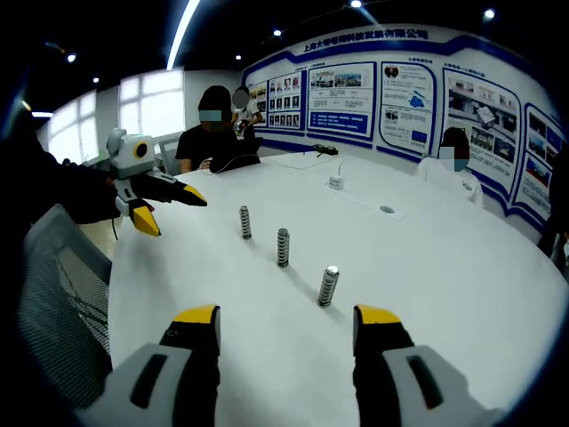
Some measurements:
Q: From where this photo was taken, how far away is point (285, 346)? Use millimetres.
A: about 155 mm
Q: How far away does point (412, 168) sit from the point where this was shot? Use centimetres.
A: about 168.1 cm
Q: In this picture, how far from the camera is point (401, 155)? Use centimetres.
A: about 173.0 cm
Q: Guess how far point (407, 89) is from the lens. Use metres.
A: about 1.313 m
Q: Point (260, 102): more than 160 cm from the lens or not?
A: yep
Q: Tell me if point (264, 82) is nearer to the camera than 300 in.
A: yep
